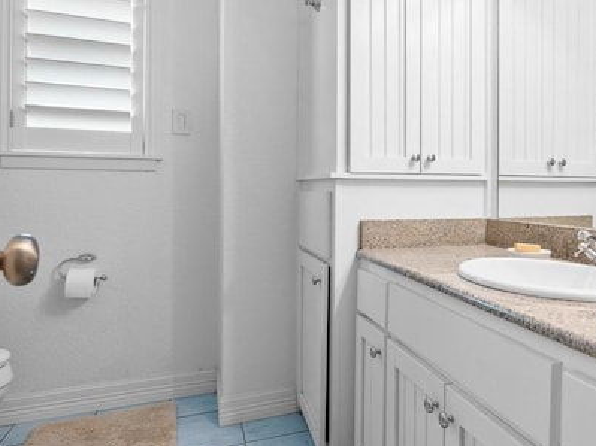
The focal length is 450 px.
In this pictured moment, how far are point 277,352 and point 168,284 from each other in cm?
64

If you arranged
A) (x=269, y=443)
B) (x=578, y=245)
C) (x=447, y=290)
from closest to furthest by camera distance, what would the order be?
(x=447, y=290) < (x=578, y=245) < (x=269, y=443)

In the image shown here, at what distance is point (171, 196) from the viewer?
2.35 m

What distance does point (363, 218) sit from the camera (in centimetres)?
166

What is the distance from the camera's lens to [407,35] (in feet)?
5.34

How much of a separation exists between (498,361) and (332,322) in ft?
2.86

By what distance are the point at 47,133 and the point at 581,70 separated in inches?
87.5

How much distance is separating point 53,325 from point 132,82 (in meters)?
1.18

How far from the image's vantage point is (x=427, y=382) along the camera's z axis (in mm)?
1135

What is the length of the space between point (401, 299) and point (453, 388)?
0.31 meters

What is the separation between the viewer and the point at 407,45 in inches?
64.2

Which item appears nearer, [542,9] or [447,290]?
[447,290]

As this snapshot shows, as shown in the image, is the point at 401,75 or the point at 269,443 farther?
the point at 269,443

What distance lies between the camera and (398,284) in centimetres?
132

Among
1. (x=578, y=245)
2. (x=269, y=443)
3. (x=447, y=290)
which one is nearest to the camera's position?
(x=447, y=290)

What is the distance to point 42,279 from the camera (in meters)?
2.26

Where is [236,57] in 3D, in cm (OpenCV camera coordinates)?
(-27, -76, 208)

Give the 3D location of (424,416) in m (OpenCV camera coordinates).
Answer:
(0.33, 0.50, 1.17)

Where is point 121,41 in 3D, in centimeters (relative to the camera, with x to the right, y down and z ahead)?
(-81, -86, 221)

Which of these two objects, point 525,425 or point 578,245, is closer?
point 525,425

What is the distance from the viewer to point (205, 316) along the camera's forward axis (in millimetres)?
2443

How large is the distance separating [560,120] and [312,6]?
110 centimetres

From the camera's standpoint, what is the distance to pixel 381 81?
1623mm
